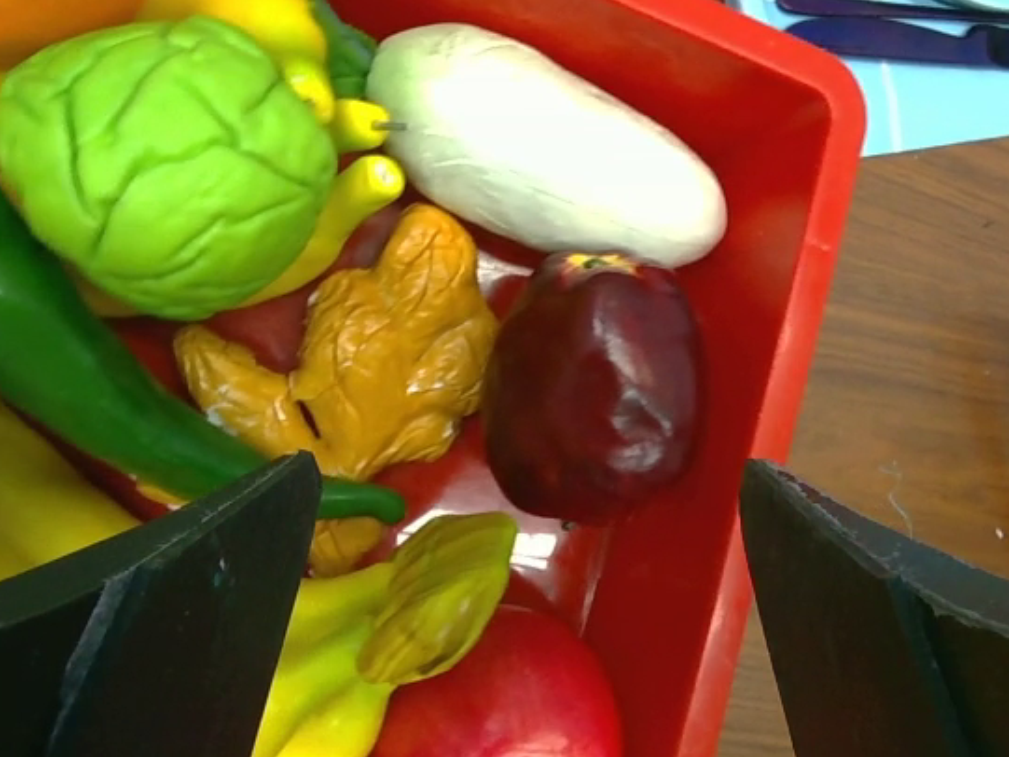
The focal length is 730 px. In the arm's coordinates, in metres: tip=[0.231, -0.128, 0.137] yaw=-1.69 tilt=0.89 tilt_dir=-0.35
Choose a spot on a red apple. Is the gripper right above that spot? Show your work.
Red apple: at (519, 726)
Where the gripper would land: (453, 436)
Offset right in the image ≈ 0.012 m
Offset up in the image ≈ -0.078 m
Image right, in the arm's axes = (cos(yaw), sin(yaw)) = (cos(-1.69), sin(-1.69)) = (-0.119, -0.993)
Image up, in the arm's axes = (-sin(yaw), cos(yaw)) = (0.993, -0.119)
Move = offset right × image right + offset up × image up = 0.012 × (-0.119, -0.993) + (-0.078) × (0.993, -0.119) = (-0.079, -0.003) m
Target = tip + move = (0.231, -0.128) + (-0.079, -0.003) = (0.152, -0.131) m
Distance to move = √((-0.079)² + (-0.003)²) = 0.079 m
Lined up (within 0.02 m)? 0.079 ≥ 0.02, so no
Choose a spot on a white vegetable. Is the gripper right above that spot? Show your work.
White vegetable: at (513, 144)
Where the gripper would land: (453, 436)
Offset right in the image ≈ 0.011 m
Offset up in the image ≈ 0.090 m
Image right, in the arm's axes = (cos(yaw), sin(yaw)) = (cos(-1.69), sin(-1.69)) = (-0.119, -0.993)
Image up, in the arm's axes = (-sin(yaw), cos(yaw)) = (0.993, -0.119)
Move = offset right × image right + offset up × image up = 0.011 × (-0.119, -0.993) + 0.090 × (0.993, -0.119) = (0.088, -0.022) m
Target = tip + move = (0.231, -0.128) + (0.088, -0.022) = (0.319, -0.150) m
Distance to move = √(0.088² + (-0.022)²) = 0.091 m
Lined up (within 0.02 m)? 0.091 ≥ 0.02, so no
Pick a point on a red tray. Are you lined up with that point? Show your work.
Red tray: at (655, 591)
Where the gripper would land: (453, 436)
Offset right in the image ≈ 0.065 m
Offset up in the image ≈ -0.052 m
Image right, in the arm's axes = (cos(yaw), sin(yaw)) = (cos(-1.69), sin(-1.69)) = (-0.119, -0.993)
Image up, in the arm's axes = (-sin(yaw), cos(yaw)) = (0.993, -0.119)
Move = offset right × image right + offset up × image up = 0.065 × (-0.119, -0.993) + (-0.052) × (0.993, -0.119) = (-0.059, -0.058) m
Target = tip + move = (0.231, -0.128) + (-0.059, -0.058) = (0.172, -0.186) m
Distance to move = √((-0.059)² + (-0.058)²) = 0.083 m
Lined up (within 0.02 m)? 0.083 ≥ 0.02, so no
